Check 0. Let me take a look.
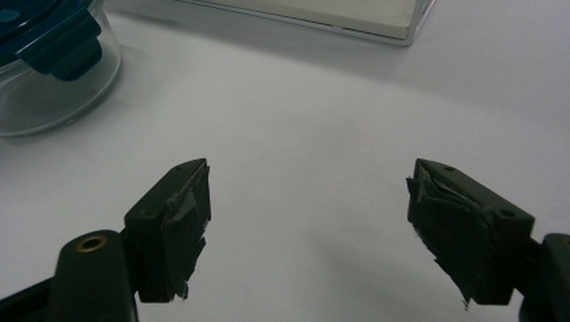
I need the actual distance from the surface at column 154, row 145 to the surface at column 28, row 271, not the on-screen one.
3.8 in.

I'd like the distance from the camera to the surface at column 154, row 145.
7.9 in.

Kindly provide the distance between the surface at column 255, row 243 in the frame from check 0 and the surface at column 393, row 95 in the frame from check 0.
5.2 in.

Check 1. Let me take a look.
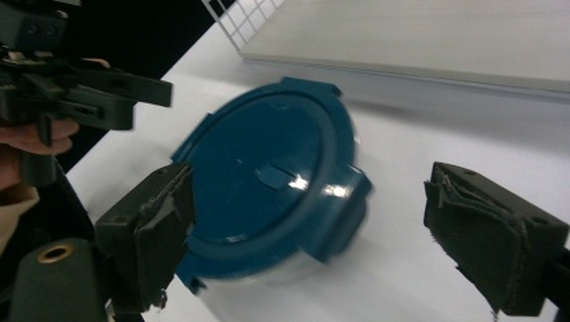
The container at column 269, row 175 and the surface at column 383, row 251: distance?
3.6 in.

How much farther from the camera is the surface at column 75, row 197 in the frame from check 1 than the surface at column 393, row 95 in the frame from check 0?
7.8 in.

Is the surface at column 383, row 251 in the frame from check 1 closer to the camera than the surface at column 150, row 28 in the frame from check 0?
Yes.

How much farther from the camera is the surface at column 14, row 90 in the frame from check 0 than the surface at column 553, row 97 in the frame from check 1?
2.3 in.

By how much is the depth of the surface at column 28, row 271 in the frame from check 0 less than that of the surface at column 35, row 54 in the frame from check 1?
3.0 in.

